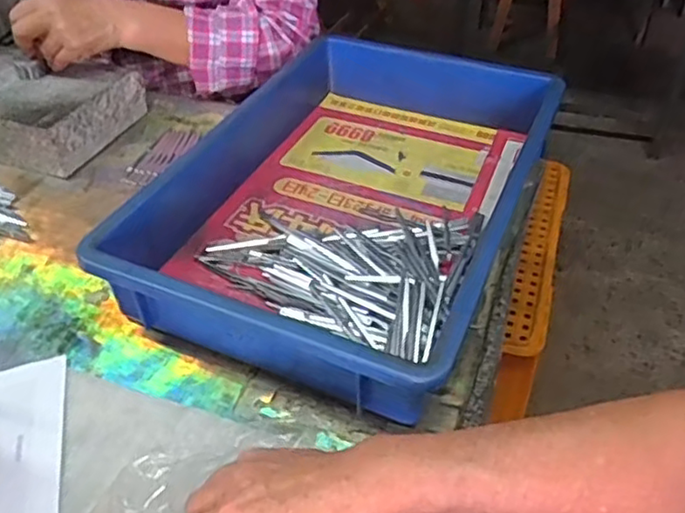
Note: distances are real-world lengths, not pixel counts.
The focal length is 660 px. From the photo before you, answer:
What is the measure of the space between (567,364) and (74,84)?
0.894 m

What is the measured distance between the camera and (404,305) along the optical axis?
0.507 metres

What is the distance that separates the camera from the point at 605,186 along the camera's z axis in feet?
4.799

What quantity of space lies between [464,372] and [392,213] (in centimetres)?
18.9

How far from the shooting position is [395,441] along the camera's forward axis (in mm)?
364

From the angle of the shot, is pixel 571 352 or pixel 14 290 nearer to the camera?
pixel 14 290

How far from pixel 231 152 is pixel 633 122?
1.202 m

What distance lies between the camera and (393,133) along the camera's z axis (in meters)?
0.722

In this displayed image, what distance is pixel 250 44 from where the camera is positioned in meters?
0.754

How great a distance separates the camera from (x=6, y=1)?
4.928ft

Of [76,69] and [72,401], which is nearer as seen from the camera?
[72,401]

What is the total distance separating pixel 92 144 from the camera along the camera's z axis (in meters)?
0.702

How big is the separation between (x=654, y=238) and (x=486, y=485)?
3.810 feet

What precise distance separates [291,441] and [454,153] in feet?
1.219

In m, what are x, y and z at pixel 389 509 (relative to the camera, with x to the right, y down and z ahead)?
(0.024, 0.128, 0.346)

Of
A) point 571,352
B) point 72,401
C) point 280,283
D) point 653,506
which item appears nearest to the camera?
point 653,506

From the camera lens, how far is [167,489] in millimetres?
386

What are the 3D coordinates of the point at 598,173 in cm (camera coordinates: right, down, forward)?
(58.2, -19.1, 149.4)

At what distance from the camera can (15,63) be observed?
72.0cm

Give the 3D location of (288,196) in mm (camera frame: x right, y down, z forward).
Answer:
(-53, -59, 645)

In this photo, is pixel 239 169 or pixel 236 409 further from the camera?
pixel 239 169

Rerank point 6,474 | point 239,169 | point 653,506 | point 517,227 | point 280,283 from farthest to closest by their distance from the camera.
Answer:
point 239,169 → point 517,227 → point 280,283 → point 6,474 → point 653,506

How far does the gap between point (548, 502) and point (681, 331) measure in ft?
3.136
